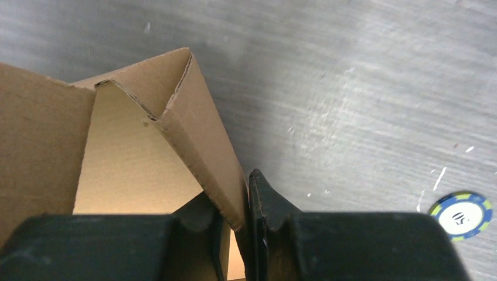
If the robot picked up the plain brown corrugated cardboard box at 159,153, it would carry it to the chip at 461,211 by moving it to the right in the frame.
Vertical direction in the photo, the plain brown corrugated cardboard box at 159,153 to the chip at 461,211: down.
